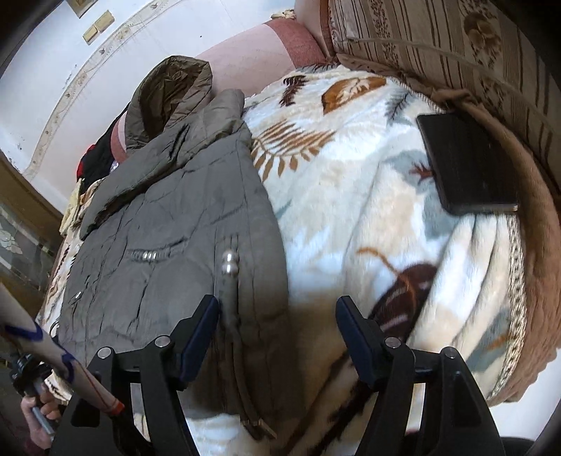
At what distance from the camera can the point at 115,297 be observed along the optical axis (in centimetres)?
19.0

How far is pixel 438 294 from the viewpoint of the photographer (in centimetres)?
9.3

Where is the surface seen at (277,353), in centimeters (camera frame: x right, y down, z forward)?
(0.0, 5.9, 10.4)

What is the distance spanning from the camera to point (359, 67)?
33.6cm

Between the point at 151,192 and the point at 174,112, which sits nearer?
the point at 151,192

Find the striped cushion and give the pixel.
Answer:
[439, 41]

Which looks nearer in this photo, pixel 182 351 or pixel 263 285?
pixel 182 351

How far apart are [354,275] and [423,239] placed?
0.057m

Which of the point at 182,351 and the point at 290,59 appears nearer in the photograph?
the point at 182,351

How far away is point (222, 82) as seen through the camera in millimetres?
481

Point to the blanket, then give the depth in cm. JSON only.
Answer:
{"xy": [369, 197], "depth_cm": 14.9}

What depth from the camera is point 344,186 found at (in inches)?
7.04

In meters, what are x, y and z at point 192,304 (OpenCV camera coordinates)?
(-0.057, 0.042, 0.135)

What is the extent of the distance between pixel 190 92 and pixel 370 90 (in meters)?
0.435

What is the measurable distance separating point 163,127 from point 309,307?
2.158ft

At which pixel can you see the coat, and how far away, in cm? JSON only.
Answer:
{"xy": [168, 224], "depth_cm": 22.0}

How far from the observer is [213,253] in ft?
0.498

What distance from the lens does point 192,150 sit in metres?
0.307

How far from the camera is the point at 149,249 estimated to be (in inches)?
8.32

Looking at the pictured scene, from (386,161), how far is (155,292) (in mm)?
236
